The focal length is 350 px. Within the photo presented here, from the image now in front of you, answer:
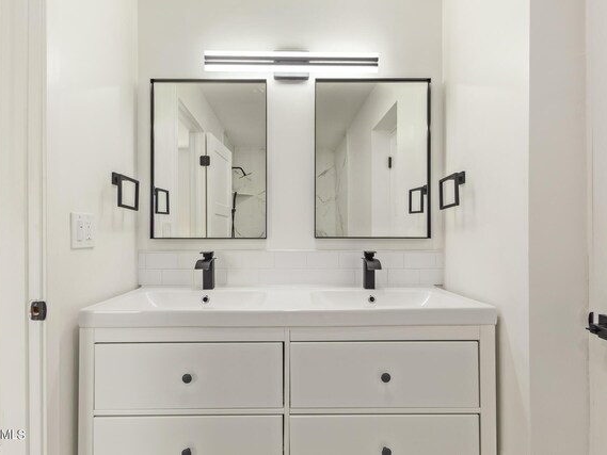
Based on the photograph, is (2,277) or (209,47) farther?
(209,47)

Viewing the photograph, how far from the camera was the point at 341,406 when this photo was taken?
1.22m

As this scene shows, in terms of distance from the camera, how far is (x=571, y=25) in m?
1.11

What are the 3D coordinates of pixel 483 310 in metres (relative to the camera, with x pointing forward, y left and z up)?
(1.25, -0.63, -0.29)

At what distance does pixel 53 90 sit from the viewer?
3.52 feet

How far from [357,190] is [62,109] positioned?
127 centimetres

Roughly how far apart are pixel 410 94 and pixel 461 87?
0.27 m

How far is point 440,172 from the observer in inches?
72.1

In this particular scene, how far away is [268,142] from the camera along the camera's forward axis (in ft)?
5.94

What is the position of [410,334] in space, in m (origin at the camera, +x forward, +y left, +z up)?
(1.24, -0.37, -0.37)

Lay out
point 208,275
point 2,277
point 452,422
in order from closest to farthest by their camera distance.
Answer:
1. point 2,277
2. point 452,422
3. point 208,275

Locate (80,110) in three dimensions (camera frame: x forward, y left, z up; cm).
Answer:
(126, 81, 43)

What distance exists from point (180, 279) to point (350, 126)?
1.16m

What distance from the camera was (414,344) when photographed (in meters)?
1.24

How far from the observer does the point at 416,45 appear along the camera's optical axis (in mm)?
1831

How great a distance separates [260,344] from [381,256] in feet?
2.80

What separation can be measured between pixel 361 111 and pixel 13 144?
56.6 inches

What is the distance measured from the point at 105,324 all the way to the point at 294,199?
3.34 ft

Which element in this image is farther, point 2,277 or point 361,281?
point 361,281

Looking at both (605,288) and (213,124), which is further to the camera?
(213,124)

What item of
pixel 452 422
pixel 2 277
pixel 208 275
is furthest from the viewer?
pixel 208 275

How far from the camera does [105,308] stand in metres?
1.24

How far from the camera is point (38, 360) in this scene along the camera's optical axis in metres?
1.03
